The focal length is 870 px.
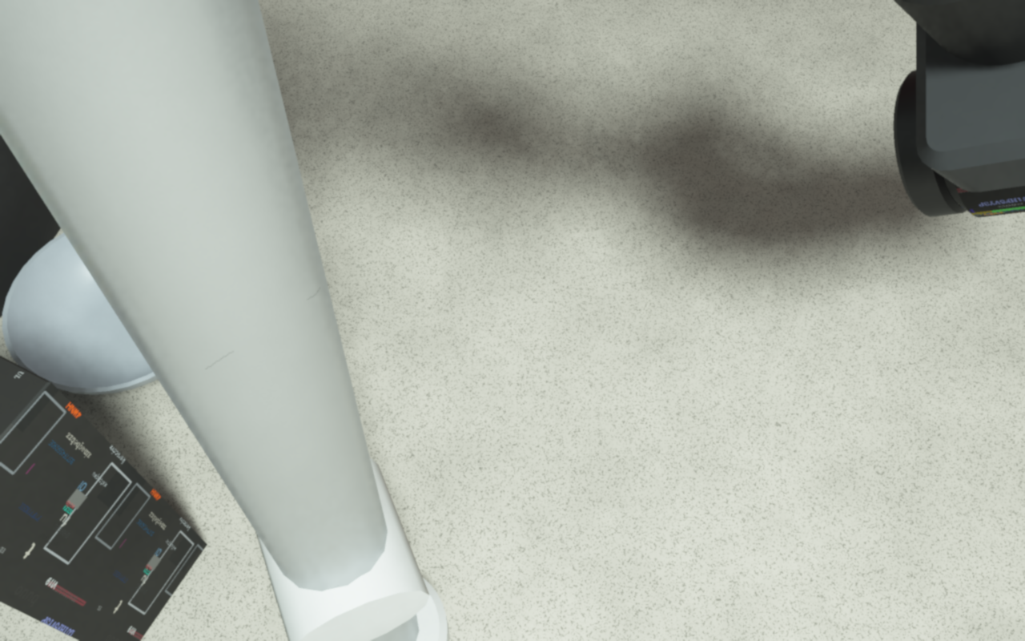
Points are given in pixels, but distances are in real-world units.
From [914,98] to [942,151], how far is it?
0.353 ft

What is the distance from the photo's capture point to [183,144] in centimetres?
12.3

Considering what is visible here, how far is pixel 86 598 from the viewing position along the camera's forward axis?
1.377 ft

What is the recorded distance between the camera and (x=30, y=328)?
569mm

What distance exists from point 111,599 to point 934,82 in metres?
0.433

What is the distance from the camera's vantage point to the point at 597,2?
0.775 metres

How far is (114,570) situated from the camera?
1.421 feet

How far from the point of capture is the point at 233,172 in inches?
5.23

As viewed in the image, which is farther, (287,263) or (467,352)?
(467,352)

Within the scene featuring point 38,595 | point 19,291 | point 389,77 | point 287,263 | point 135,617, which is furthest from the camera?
point 389,77

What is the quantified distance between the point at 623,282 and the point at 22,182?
0.418 meters

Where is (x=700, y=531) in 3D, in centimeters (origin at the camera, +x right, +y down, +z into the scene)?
(11.4, 12.8, 52.5)

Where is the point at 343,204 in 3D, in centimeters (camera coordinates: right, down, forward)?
(-12.7, -8.7, 65.2)

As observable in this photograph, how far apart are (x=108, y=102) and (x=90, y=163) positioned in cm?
1.2

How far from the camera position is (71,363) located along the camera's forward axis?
1.870 feet

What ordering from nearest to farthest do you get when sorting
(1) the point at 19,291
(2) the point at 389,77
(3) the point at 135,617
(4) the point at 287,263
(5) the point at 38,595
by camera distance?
(4) the point at 287,263 < (5) the point at 38,595 < (3) the point at 135,617 < (1) the point at 19,291 < (2) the point at 389,77

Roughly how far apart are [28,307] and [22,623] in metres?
0.203

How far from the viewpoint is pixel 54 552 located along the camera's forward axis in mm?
382

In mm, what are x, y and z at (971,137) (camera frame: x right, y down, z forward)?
(124, -49, 234)

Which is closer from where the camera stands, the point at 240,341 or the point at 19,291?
the point at 240,341

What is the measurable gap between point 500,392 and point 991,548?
0.314 meters

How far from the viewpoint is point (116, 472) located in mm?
401

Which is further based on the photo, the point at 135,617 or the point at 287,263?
the point at 135,617
